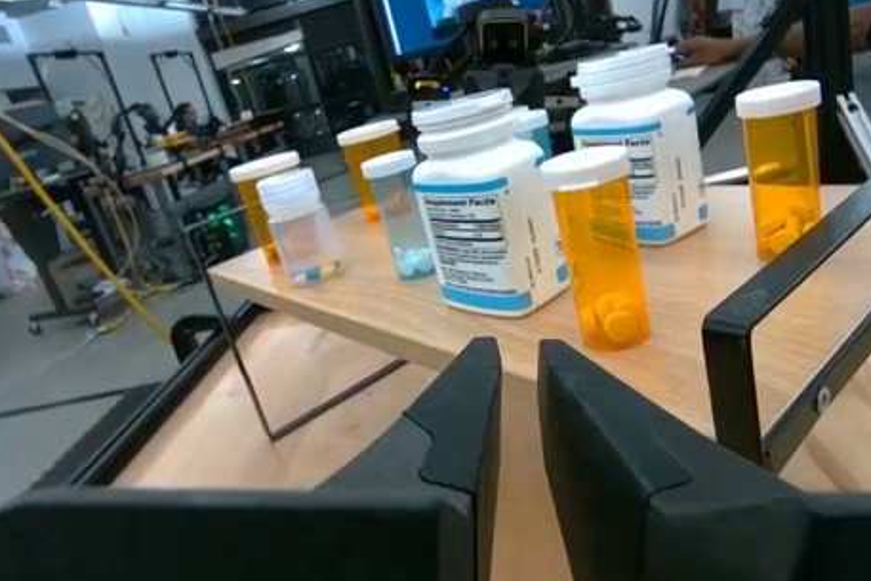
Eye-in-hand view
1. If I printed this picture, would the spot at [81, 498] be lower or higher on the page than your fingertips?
lower
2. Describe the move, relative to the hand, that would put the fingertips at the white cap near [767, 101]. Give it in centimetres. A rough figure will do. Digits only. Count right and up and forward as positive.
[10, 4, 12]
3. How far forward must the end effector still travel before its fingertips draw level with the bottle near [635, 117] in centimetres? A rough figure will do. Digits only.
17
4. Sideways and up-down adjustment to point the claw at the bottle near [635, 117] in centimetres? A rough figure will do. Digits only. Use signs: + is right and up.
[6, 3]
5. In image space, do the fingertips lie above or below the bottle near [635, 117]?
below
